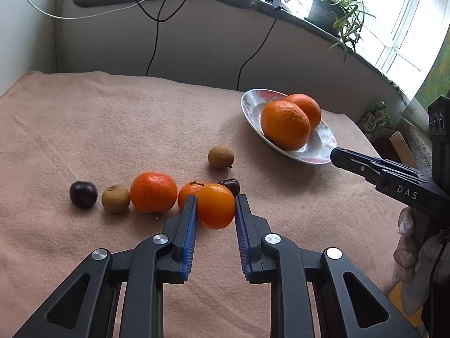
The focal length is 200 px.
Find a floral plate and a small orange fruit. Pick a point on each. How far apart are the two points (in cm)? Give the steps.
Floral plate: at (316, 151), depth ≈ 29.8 cm
Small orange fruit: at (215, 200), depth ≈ 10.9 cm
Offset across the image ≈ 16.3 cm
Depth offset = 29.8 - 10.9 = 18.9 cm
Distance = √(offset across the image² + depth offset²) = √(16.3² + 18.9²) = 25.0 cm
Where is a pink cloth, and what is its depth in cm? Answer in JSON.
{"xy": [56, 130], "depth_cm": 19.4}
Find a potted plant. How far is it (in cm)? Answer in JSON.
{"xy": [339, 13], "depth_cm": 42.2}
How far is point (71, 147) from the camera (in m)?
0.187
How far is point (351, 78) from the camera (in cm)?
60.0
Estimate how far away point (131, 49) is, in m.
0.405
